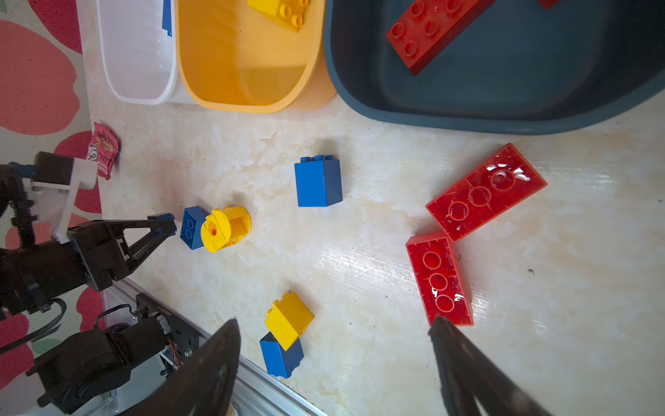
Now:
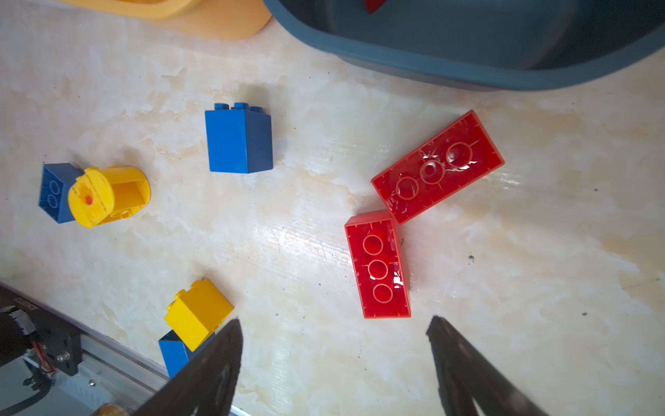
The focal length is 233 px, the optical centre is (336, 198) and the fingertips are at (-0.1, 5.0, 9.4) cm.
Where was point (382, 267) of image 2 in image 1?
[442, 280]
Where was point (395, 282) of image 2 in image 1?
[455, 293]
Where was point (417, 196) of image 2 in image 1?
[468, 216]
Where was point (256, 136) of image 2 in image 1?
[331, 178]
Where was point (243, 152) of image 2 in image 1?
[323, 191]
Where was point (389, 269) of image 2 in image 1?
[448, 281]
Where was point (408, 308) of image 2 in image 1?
[470, 317]
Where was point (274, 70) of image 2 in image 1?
[340, 126]
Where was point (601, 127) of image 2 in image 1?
[652, 142]
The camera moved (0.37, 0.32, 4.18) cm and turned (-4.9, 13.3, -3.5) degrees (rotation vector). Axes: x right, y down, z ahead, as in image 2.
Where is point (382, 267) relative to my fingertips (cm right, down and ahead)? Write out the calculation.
In image 1: (442, 280)
Lens distortion: small, but non-square pixels can throw off triangulation
Depth by eye ≈ 15.2 cm
Right of the camera ≈ 3.1 cm
Down from the camera ≈ 4.2 cm
From the fingertips = (right, down, depth) - fingertips = (3.1, 4.2, 15.2) - (-0.1, 5.0, 9.4) = (3.2, -0.8, 5.8) cm
Is that point where the fingertips would close? no
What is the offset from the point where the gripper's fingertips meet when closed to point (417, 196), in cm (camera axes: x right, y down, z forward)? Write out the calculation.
In image 1: (468, 216)
Lens distortion: small
With the camera's turn undone = (468, 216) rotated by (4.9, -13.3, 3.5) degrees = (403, 201)
Parallax in x = 403 - 417 = -14 px
Pixels from centre = 403 - 336 = 67 px
Depth = (focal length · move right - pixels from centre · move ahead) / parallax = (233 · 0.37 - 67 · 4.18) / (-14) = (86.21 - 280.06) / (-14) = -193.85 / (-14) = 13.8 cm
Right of the camera = (x - centre x) · depth / focal length = (417 - 336) · 13.8 / 233 = 4.8 cm
Down from the camera = (y - centre y) · depth / focal length = (196 - 198) · 13.8 / 233 = -0.1 cm
From the fingertips = (right, down, depth) - fingertips = (4.8, -0.1, 13.8) - (-0.1, 5.0, 9.4) = (4.9, -5.1, 4.4) cm
Is that point where the fingertips would close? no
